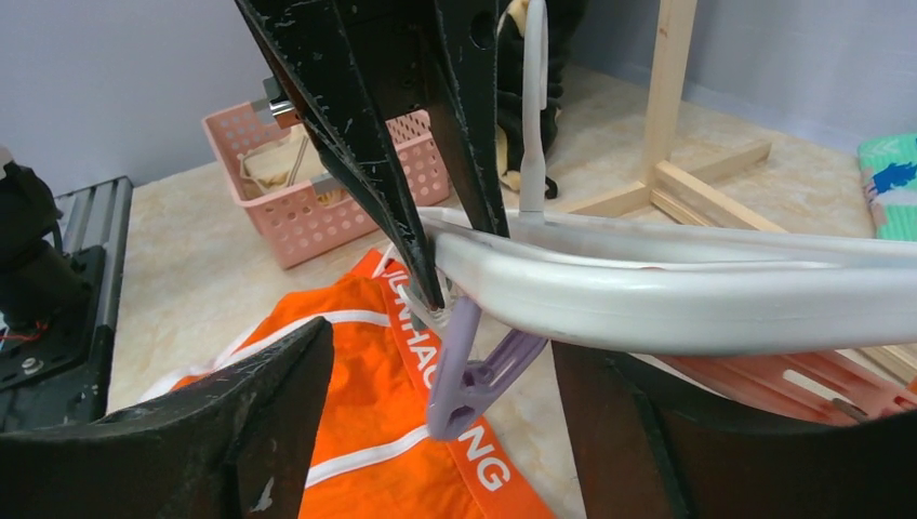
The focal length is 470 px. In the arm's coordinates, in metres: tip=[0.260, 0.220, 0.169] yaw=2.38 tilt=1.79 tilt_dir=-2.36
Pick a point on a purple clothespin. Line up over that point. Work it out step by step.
Purple clothespin: pixel (473, 383)
Spot straight below the gripper: (446, 327)
Error right in the image: about 0.006 m
Error up in the image: about -0.009 m
Image right, in the arm's axes = (cos(yaw), sin(yaw)) = (cos(2.38), sin(2.38)) = (-0.724, 0.690)
Image up, in the arm's axes = (-sin(yaw), cos(yaw)) = (-0.690, -0.724)
Move = error right * image right + error up * image up = 0.006 * (-0.724, 0.690) + (-0.009) * (-0.690, -0.724) = (0.002, 0.011) m
Goal = tip + move = (0.260, 0.220) + (0.002, 0.011) = (0.262, 0.231) m
Length of the move = sqrt(0.002^2 + 0.011^2) = 0.011 m
Lined up before the move (within 0.02 m)? 0.011 < 0.02, so yes
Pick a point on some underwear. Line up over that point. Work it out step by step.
Underwear: pixel (389, 473)
Spot straight below the gripper: (446, 327)
Error right in the image: about -0.054 m
Error up in the image: about 0.036 m, after correcting for the viewing angle (in raw pixels, the point is below the landing spot)
Image right, in the arm's axes = (cos(yaw), sin(yaw)) = (cos(2.38), sin(2.38)) = (-0.724, 0.690)
Image up, in the arm's axes = (-sin(yaw), cos(yaw)) = (-0.690, -0.724)
Move = error right * image right + error up * image up = -0.054 * (-0.724, 0.690) + 0.036 * (-0.690, -0.724) = (0.014, -0.063) m
Goal = tip + move = (0.260, 0.220) + (0.014, -0.063) = (0.274, 0.157) m
Length of the move = sqrt(0.014^2 + (-0.063)^2) = 0.065 m
Lined up before the move (within 0.02 m)? 0.065 >= 0.02, so no
